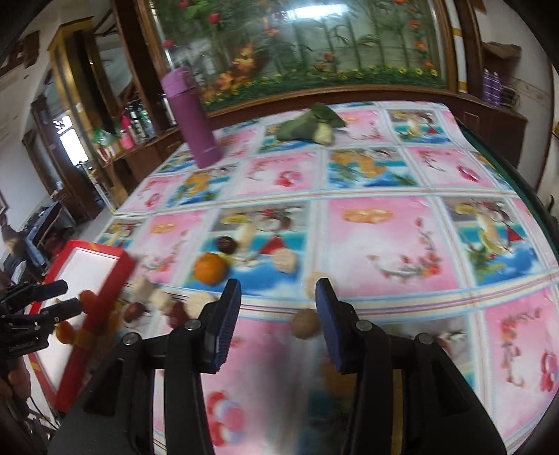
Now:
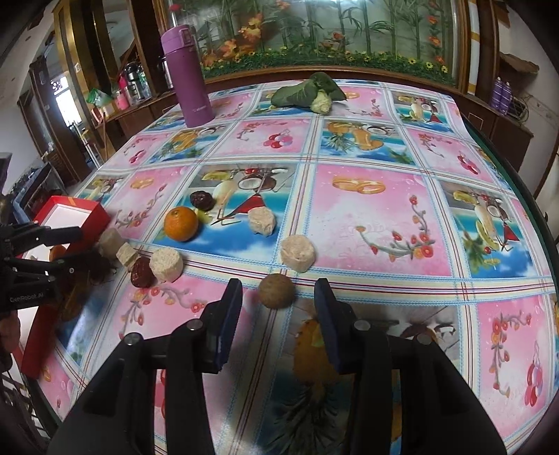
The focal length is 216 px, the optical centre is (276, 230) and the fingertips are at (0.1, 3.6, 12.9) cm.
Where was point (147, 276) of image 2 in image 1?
[185, 319]
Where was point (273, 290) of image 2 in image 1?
[303, 323]
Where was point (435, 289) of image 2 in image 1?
[445, 303]
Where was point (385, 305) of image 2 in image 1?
[402, 324]
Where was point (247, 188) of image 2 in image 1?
[266, 230]
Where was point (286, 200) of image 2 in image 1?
[304, 238]
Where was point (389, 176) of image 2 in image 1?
[395, 201]
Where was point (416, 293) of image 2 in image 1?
[428, 309]
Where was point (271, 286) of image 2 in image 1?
[300, 319]
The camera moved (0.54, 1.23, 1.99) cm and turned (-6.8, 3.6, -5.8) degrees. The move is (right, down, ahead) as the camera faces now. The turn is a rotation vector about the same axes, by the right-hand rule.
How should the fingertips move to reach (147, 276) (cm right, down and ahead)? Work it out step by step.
Match in image 1: (185, 319)
Lens distortion: too large to triangulate
Depth ≈ 15.0 cm
Right of the camera ≈ -10.5 cm
Down from the camera ≈ 3.7 cm
Offset = (right, down, depth) − fingertips = (-10.5, 3.7, 15.0) − (0.1, 3.6, 12.9) = (-10.6, 0.1, 2.1) cm
Between the fingers? no
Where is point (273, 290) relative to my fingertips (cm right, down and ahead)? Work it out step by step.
Match in image 1: (303, 323)
Lens distortion: small
With the camera's turn undone = (303, 323) rotated by (6.8, -3.6, 5.8) degrees = (281, 295)
Shift in x = 281 − 273 = 8 px, too small to triangulate
Depth ≈ 12.7 cm
Right of the camera = (x − centre x) × depth ÷ focal length = (273 − 276) × 12.7 ÷ 216 = -0.2 cm
Down from the camera = (y − centre y) × depth ÷ focal length = (290 − 230) × 12.7 ÷ 216 = 3.5 cm
Offset = (right, down, depth) − fingertips = (-0.2, 3.5, 12.7) − (0.1, 3.6, 12.9) = (-0.3, -0.1, -0.2) cm
Between the fingers? yes
